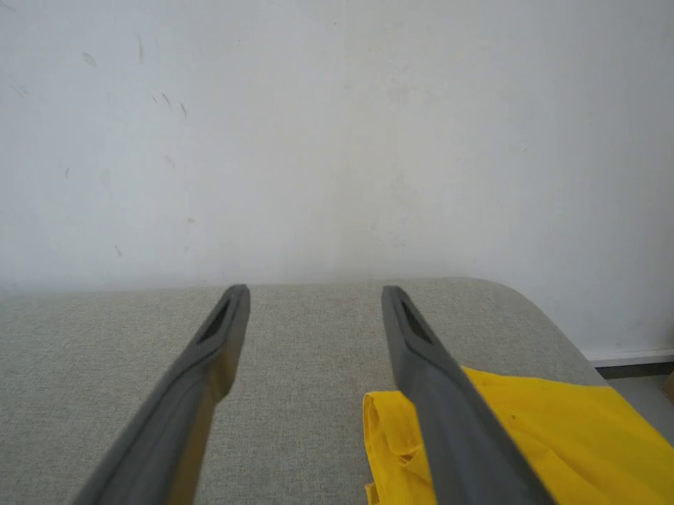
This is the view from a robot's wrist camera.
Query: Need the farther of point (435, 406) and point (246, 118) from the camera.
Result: point (246, 118)
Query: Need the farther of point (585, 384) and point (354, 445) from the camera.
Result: point (585, 384)
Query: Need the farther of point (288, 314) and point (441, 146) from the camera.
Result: point (441, 146)
